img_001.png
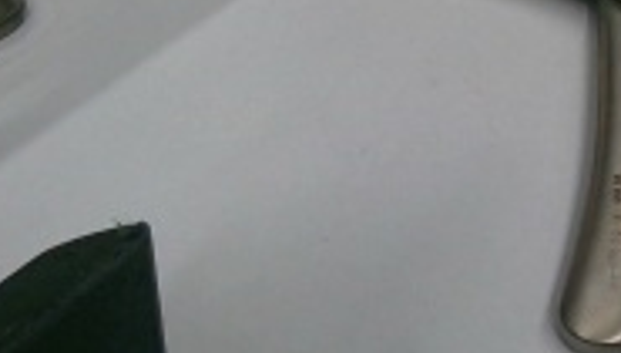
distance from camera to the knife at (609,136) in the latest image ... 6.1 inches
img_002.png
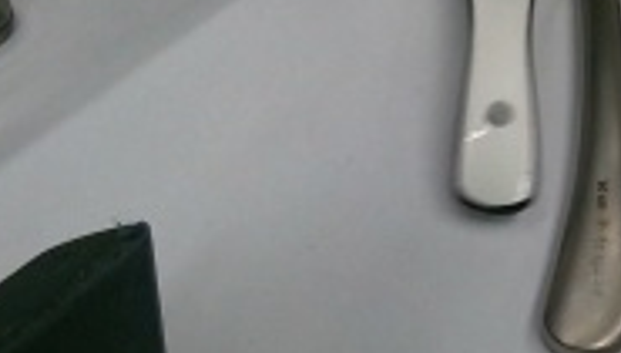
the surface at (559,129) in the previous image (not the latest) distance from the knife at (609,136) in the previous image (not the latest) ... 0.5 inches
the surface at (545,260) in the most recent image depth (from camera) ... 5.7 inches
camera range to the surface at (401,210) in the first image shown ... 6.0 inches
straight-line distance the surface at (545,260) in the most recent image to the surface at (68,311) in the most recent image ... 4.0 inches
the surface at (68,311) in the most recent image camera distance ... 2.8 inches
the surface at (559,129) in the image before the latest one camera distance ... 6.5 inches
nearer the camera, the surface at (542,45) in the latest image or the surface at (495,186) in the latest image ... the surface at (495,186) in the latest image
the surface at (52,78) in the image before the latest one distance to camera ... 7.3 inches
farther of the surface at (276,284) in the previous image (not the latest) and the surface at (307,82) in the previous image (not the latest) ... the surface at (307,82) in the previous image (not the latest)
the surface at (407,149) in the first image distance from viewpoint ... 6.4 inches
